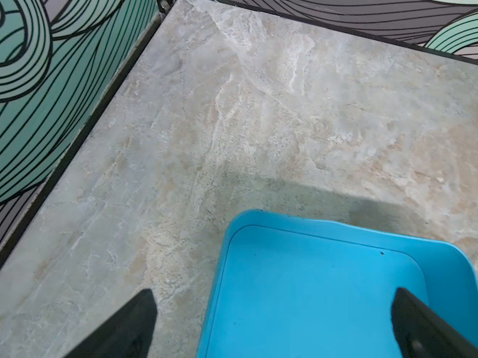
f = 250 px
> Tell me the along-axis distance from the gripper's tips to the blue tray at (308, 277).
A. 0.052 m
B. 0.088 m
B.
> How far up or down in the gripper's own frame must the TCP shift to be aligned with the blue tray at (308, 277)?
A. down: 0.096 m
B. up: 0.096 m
A.
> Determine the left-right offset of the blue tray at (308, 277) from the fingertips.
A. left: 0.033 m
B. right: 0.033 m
B.
